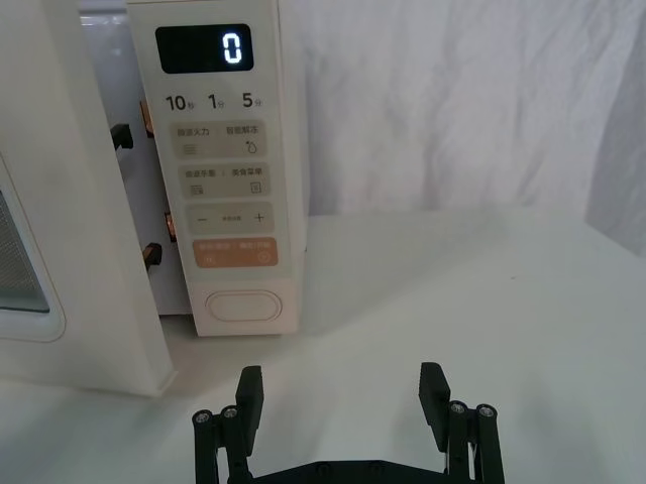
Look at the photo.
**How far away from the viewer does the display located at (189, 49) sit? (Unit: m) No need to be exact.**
The camera is 0.22 m from the display located at (189, 49).

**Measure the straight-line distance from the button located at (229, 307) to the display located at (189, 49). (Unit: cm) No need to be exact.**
Approximately 18 cm.

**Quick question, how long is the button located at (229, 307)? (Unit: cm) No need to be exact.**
Around 6 cm, longest side.

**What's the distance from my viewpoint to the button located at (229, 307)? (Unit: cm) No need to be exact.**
Somewhere near 30 cm.

